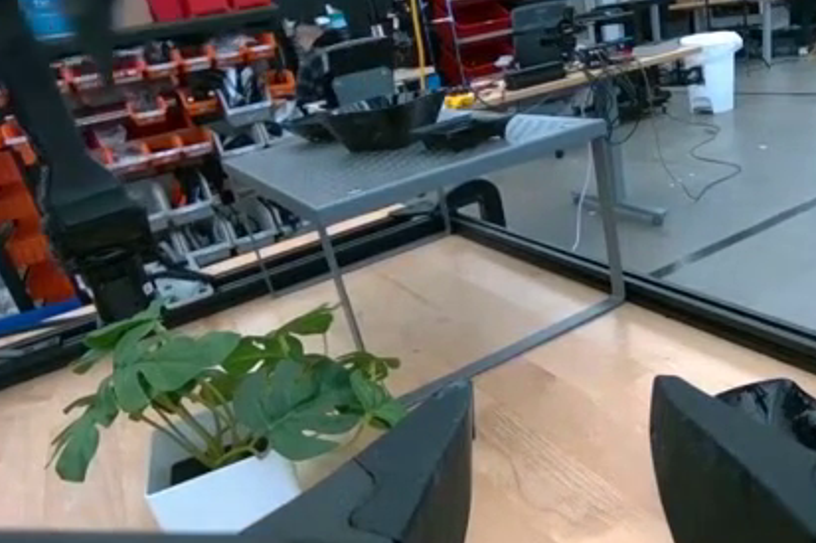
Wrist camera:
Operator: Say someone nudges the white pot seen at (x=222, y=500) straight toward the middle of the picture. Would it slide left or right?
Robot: right
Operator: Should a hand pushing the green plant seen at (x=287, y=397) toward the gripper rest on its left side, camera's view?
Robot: yes
